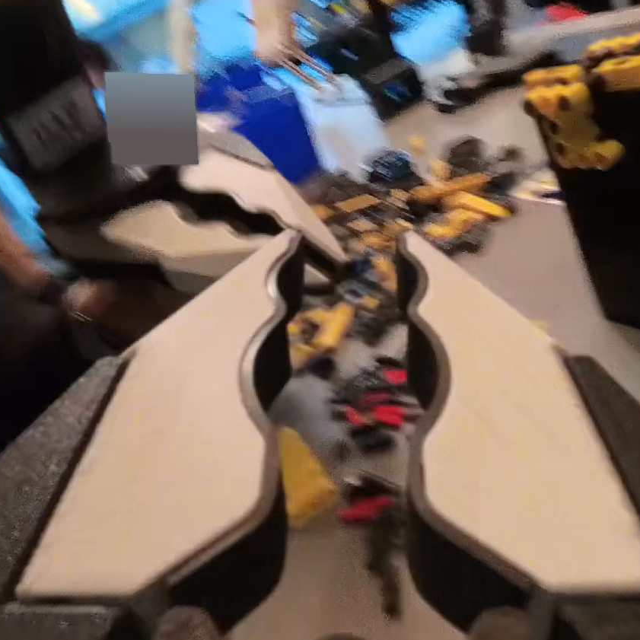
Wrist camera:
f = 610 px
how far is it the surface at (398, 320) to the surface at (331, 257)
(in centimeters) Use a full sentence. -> The surface at (398, 320) and the surface at (331, 257) are 14.8 cm apart.
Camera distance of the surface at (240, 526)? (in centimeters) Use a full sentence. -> Along the camera's viewing axis, the surface at (240, 526) is 7.1 cm out.
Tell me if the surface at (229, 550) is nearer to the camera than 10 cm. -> yes
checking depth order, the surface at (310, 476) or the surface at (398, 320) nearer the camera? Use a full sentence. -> Of the surface at (310, 476) and the surface at (398, 320), the one in front from the camera's view is the surface at (310, 476).
